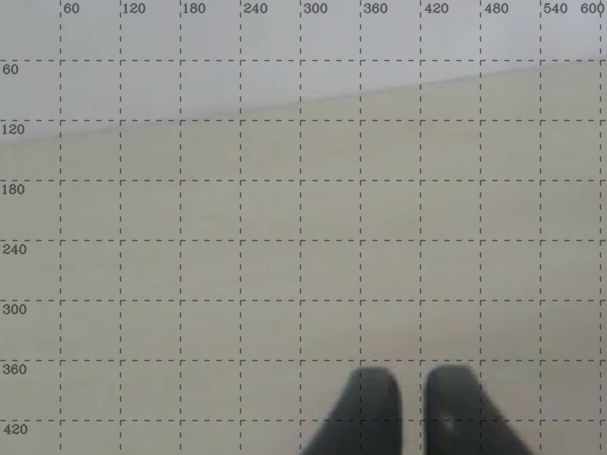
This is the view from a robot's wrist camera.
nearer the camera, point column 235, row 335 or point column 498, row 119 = point column 235, row 335
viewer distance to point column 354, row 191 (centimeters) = 53.6
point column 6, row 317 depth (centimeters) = 50.6
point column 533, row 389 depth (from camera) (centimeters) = 36.2
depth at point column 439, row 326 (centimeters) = 40.9
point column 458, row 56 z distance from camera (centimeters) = 61.7
